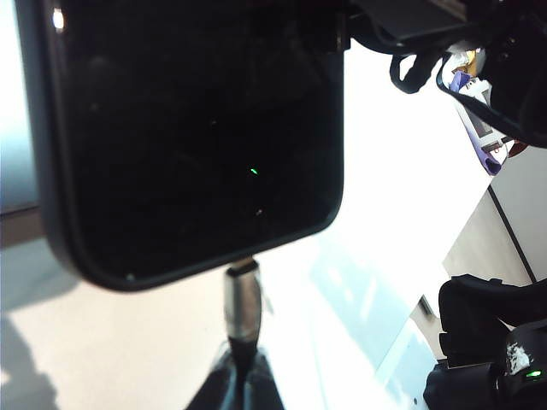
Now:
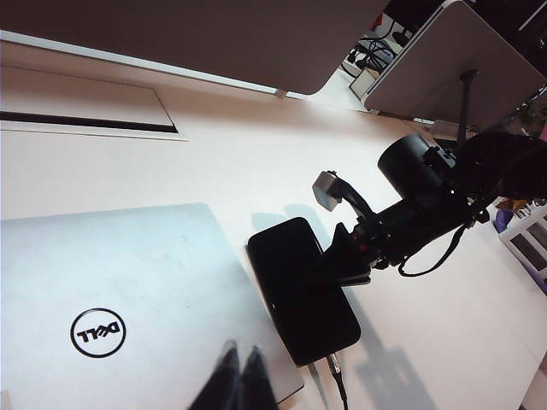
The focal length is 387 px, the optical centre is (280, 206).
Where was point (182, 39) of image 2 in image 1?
out of view
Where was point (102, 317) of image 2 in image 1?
out of view
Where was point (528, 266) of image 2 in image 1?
[472, 133]
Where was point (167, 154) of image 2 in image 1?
out of view
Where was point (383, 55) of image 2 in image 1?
out of view
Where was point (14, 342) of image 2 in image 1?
out of view
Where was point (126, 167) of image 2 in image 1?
out of view
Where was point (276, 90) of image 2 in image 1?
out of view
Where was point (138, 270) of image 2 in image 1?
out of view
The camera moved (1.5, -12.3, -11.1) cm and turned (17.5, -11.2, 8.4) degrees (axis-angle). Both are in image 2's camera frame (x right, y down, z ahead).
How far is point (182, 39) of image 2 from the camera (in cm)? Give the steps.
Match in image 1: out of view, so can't triangulate
Depth ~ 58.8 cm
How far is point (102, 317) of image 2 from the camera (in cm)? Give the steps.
Match in image 1: out of view, so can't triangulate
Depth ~ 31.0 cm
